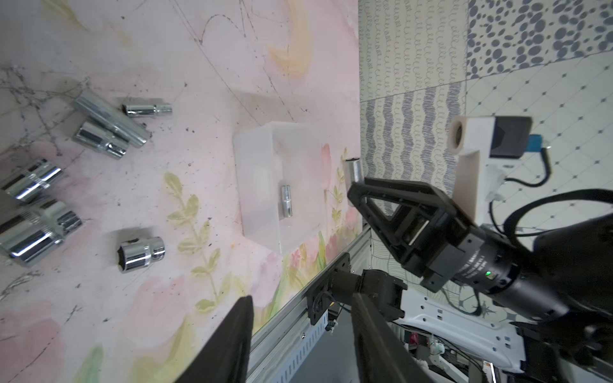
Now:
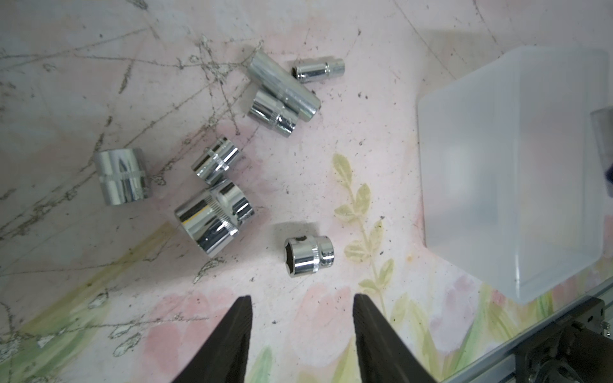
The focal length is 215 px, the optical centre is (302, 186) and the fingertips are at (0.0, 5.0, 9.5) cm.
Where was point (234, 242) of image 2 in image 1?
[55, 254]
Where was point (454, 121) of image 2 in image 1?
[251, 154]
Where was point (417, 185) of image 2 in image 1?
[236, 194]
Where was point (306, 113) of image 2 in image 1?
[136, 142]
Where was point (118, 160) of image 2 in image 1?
out of view
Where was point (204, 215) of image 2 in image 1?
[23, 229]
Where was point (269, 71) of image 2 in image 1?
[98, 107]
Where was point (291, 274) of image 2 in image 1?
[122, 271]
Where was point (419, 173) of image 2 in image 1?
[237, 185]
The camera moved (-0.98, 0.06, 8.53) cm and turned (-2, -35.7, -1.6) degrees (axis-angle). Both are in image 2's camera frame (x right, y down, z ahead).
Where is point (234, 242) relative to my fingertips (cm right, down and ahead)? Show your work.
In image 1: (55, 254)
Lens distortion: small
With the camera's turn undone = (55, 254) rotated by (2, 35.7, 1.6) degrees = (251, 222)
Disparity in y = 222 - 242 = -20 px
Pixels from centre = 222 - 186 = 36 px
Depth = (focal length × move down - pixels from centre × move ahead) / disparity = (215 × 0.06 - 36 × 8.53) / (-20) = (12.9 - 307.08) / (-20) = -294.18 / (-20) = 14.7 cm
Right of the camera ≈ -4.6 cm
Down from the camera ≈ 3.6 cm
From the fingertips = (right, down, depth) - fingertips = (-4.6, 3.6, 14.7) - (0.0, 5.0, 9.5) = (-4.6, -1.4, 5.2) cm
Between the fingers? no
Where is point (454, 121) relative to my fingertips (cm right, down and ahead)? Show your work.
In image 1: (251, 154)
Lens distortion: small
With the camera's turn undone = (251, 154) rotated by (2, 35.7, 1.6) degrees = (392, 145)
Disparity in x = 392 - 454 = -62 px
Pixels from centre = 392 - 302 = 90 px
Depth = (focal length × move right - pixels from centre × move ahead) / disparity = (215 × (-0.98) - 90 × 8.53) / (-62) = (-210.7 - 767.7) / (-62) = -978.4 / (-62) = 15.8 cm
Right of the camera ≈ 11.2 cm
Down from the camera ≈ -4.5 cm
From the fingertips = (right, down, depth) - fingertips = (11.2, -4.5, 15.8) - (0.0, 5.0, 9.5) = (11.2, -9.5, 6.3) cm
Between the fingers? no
